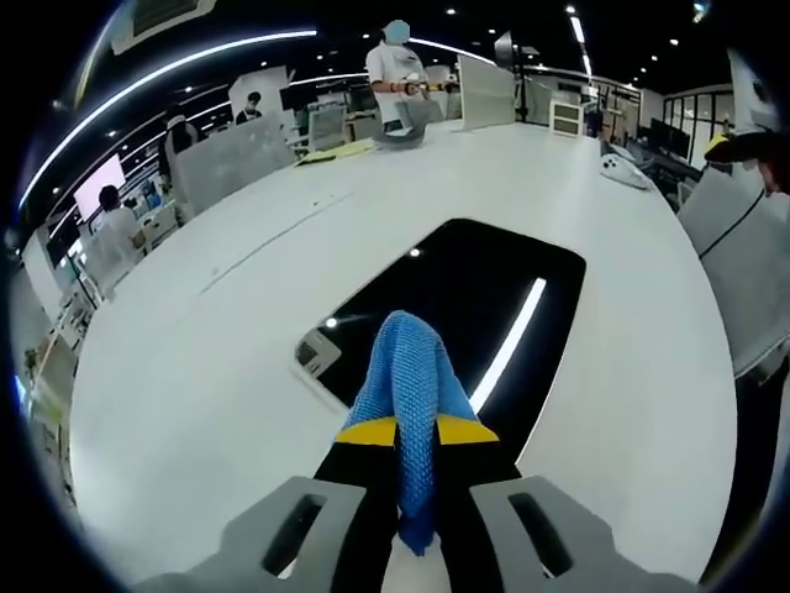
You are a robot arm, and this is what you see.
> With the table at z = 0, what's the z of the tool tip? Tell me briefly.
The fingertips are 19 mm off the table.
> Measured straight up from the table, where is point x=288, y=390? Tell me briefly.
Relative to the table, the height of point x=288, y=390 is 0 mm.
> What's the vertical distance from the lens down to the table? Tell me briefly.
The camera is 140 mm above the table.
